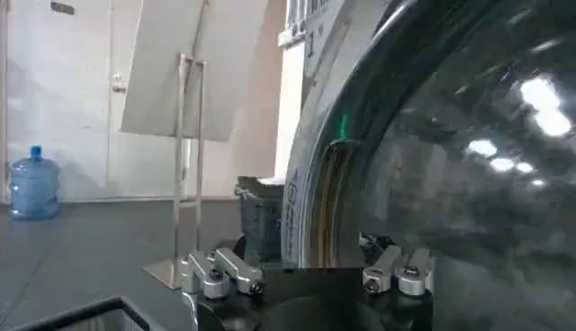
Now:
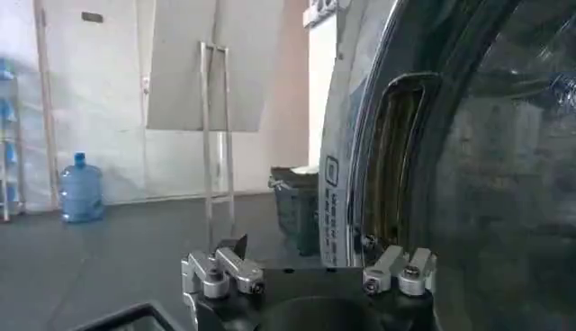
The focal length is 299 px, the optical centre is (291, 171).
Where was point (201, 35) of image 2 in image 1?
[181, 46]
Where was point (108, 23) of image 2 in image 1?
[79, 16]
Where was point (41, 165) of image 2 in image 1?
out of view
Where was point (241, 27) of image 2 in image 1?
[220, 43]
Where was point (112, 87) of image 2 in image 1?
[78, 81]
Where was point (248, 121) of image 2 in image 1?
[221, 133]
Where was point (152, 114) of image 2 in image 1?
[126, 118]
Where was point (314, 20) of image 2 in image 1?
[288, 42]
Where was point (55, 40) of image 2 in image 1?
[17, 26]
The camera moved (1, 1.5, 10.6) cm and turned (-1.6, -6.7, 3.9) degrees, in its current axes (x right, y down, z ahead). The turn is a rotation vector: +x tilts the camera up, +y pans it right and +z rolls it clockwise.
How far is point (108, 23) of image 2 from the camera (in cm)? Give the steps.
In image 1: (79, 16)
Lens distortion: small
Corrected for the turn = (79, 16) rotated by (1.6, 6.7, -3.9) degrees = (116, 30)
Parallax in x = 116 - 108 = 8 px, too small to triangulate
Depth ≈ 272.0 cm
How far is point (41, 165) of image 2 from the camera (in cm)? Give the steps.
In image 1: out of view, so can't triangulate
Depth ≈ 258.0 cm
